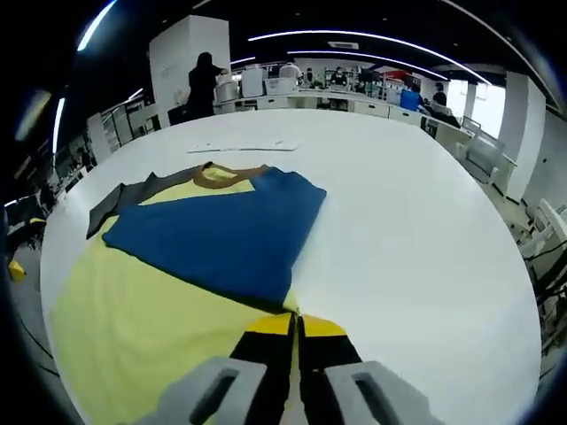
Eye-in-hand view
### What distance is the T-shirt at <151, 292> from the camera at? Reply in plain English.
It's 0.131 m away.

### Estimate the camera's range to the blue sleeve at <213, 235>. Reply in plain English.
Close to 0.175 m.

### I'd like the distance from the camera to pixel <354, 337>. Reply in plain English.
About 0.107 m from the camera.

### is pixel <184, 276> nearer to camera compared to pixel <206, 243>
yes

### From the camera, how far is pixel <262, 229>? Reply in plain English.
The camera is 0.176 m from pixel <262, 229>.

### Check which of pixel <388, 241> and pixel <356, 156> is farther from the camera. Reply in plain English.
Pixel <356, 156> is deeper.

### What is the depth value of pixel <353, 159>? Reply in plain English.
About 0.309 m from the camera.

